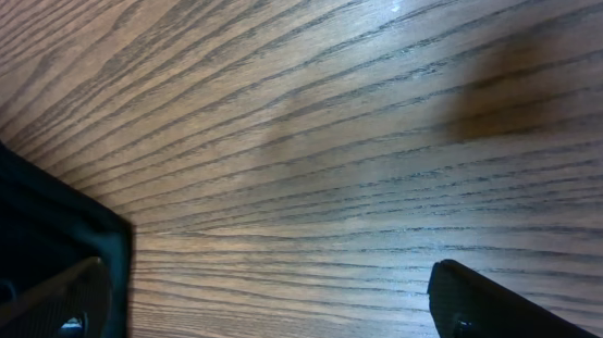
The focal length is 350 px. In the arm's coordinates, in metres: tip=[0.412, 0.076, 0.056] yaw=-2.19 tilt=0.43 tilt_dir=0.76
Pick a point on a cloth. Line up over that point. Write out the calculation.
Cloth: at (14, 226)
Spot straight below the gripper: (331, 183)
Offset right in the image ≈ -0.219 m
Offset up in the image ≈ -0.072 m
Image right, in the arm's axes = (cos(yaw), sin(yaw)) = (cos(-2.19), sin(-2.19)) = (-0.580, -0.814)
Image up, in the arm's axes = (-sin(yaw), cos(yaw)) = (0.814, -0.580)
Move = offset right × image right + offset up × image up = -0.219 × (-0.580, -0.814) + (-0.072) × (0.814, -0.580) = (0.068, 0.220) m
Target = tip + move = (0.412, 0.076) + (0.068, 0.220) = (0.480, 0.296) m
Distance to move = √(0.068² + 0.220²) = 0.230 m
Lined up before the move (within 0.02 m)? 0.230 ≥ 0.02, so no
